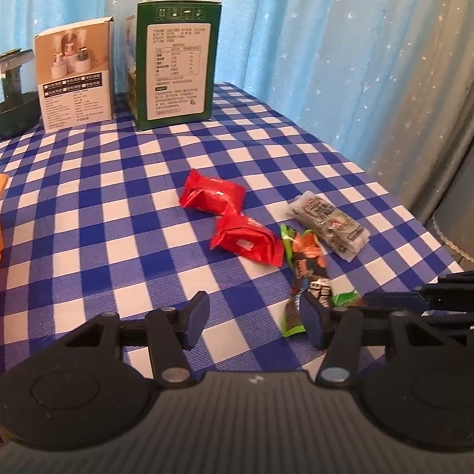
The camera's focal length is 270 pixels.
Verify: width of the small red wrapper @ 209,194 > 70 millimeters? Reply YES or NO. NO
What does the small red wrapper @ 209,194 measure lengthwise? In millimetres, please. 60 millimeters
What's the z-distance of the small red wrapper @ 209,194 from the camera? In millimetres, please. 255 millimeters
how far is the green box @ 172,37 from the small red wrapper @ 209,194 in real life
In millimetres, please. 249 millimeters
